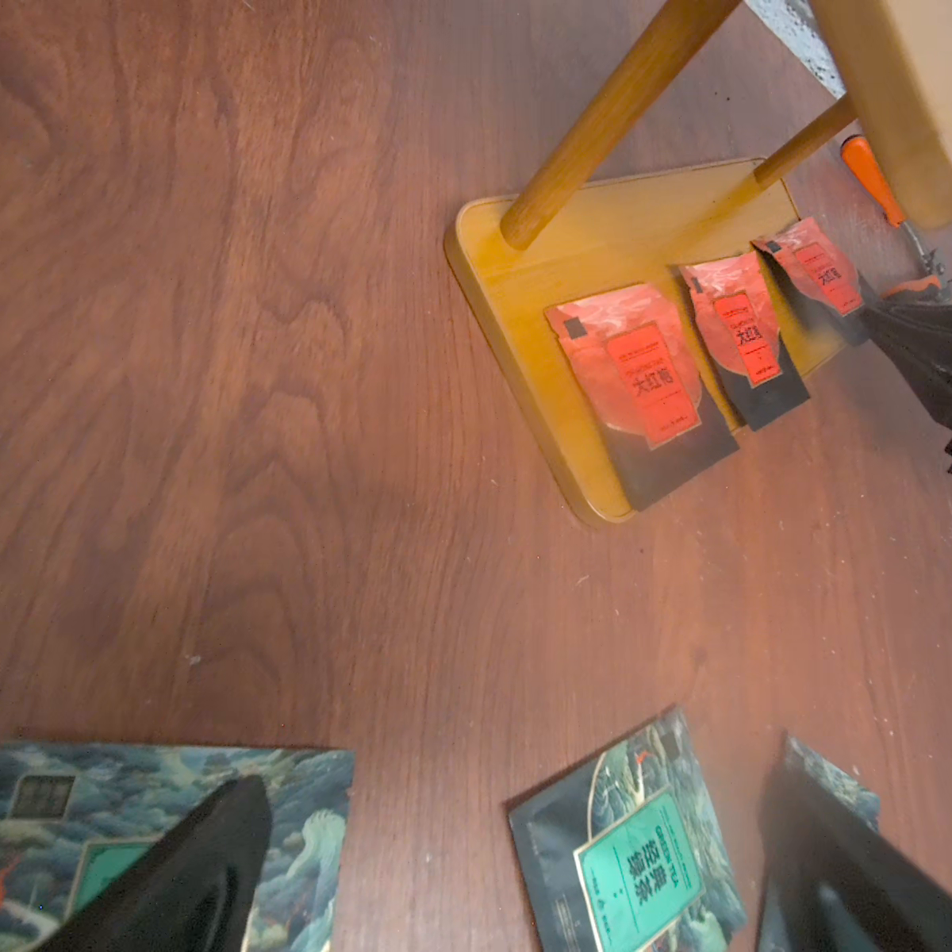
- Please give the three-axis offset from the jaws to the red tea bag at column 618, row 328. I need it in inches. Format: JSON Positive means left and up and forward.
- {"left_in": -2, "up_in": 2, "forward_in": 7}
